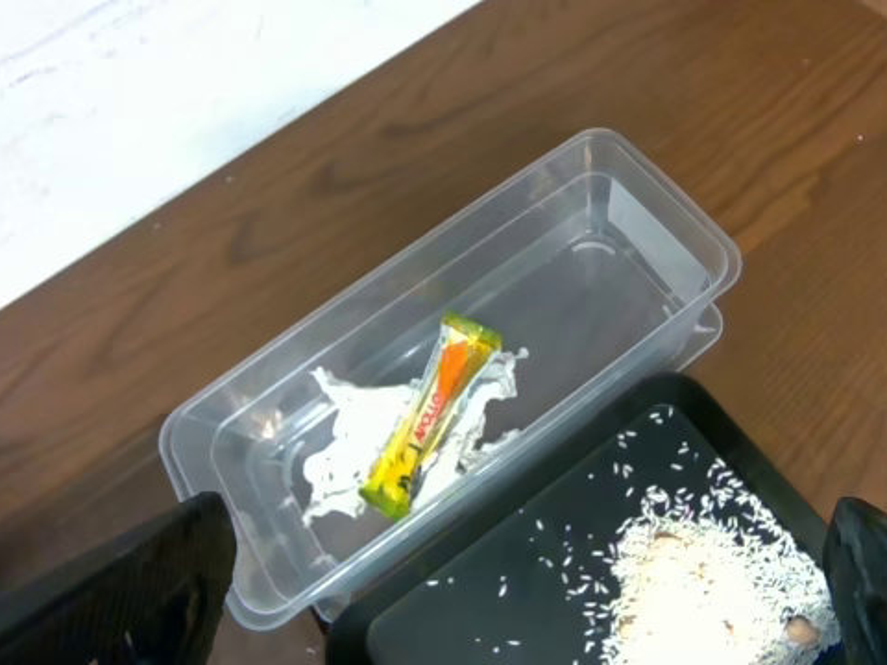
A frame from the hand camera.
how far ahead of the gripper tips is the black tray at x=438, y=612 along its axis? About 19.2 cm
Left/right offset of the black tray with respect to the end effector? 5.3 cm to the left
